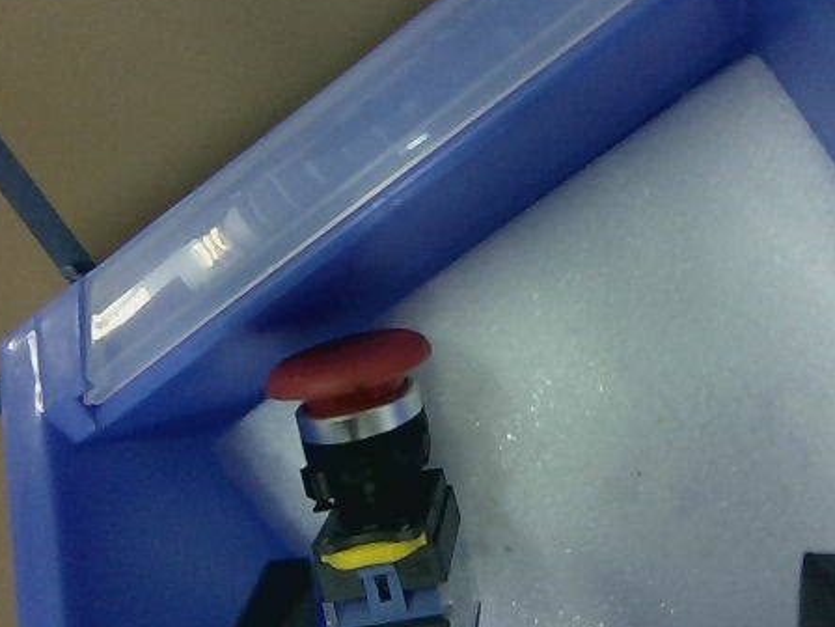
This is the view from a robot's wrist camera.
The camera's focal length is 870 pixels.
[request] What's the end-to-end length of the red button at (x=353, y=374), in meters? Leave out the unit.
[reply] 0.04
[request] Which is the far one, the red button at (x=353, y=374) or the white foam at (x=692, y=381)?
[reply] white foam
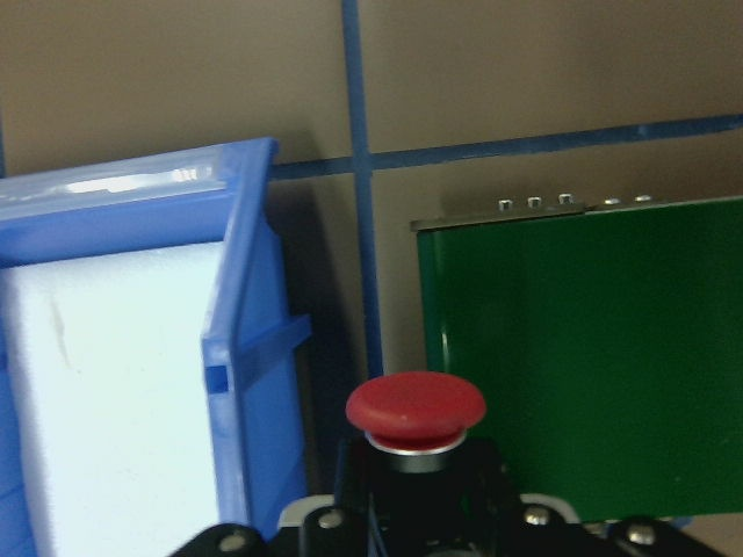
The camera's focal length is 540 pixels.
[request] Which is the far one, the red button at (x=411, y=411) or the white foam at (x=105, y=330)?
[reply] white foam
